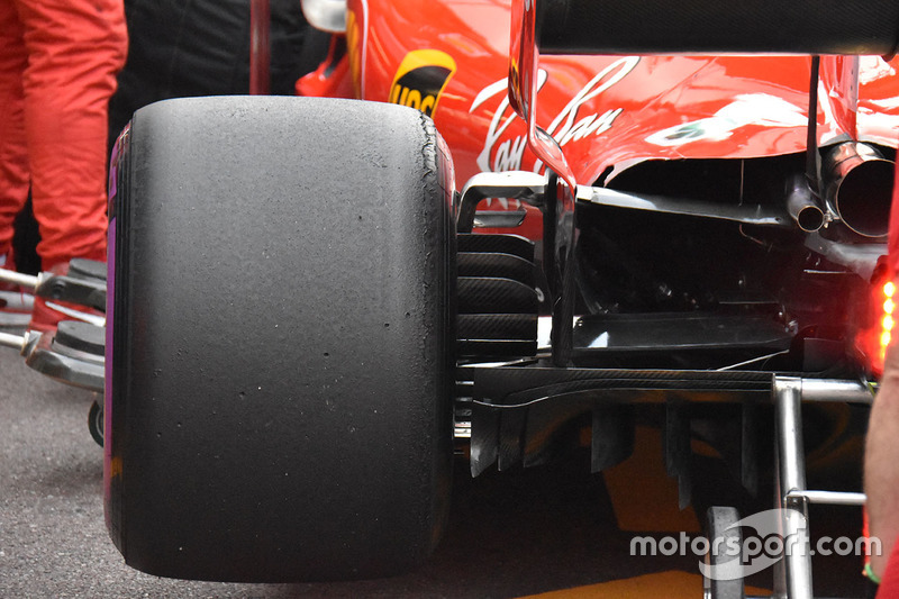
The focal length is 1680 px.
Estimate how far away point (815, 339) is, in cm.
257.5
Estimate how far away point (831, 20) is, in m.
2.118
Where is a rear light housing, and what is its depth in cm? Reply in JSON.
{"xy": [879, 324], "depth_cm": 237.4}
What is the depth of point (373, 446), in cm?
226.1
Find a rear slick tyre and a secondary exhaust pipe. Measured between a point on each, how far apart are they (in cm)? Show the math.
Rear slick tyre: pixel (280, 339), depth: about 224.5 cm
Secondary exhaust pipe: pixel (804, 205), depth: about 244.8 cm
Offset across the image: about 76.8 cm
Depth offset = 244.8 - 224.5 = 20.3 cm
Distance = sqrt(offset across the image^2 + depth offset^2) = sqrt(76.8^2 + 20.3^2) = 79.4 cm
